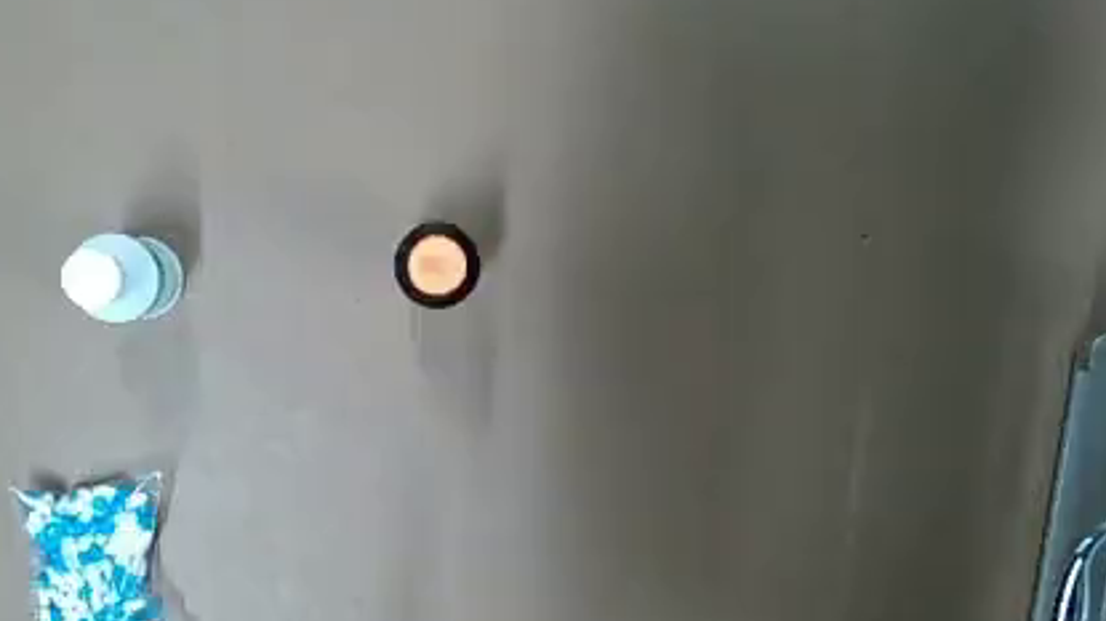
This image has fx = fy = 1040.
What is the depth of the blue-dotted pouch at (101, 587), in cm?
61.9
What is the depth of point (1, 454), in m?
0.611
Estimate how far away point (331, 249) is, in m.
0.599
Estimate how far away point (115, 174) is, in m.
0.588
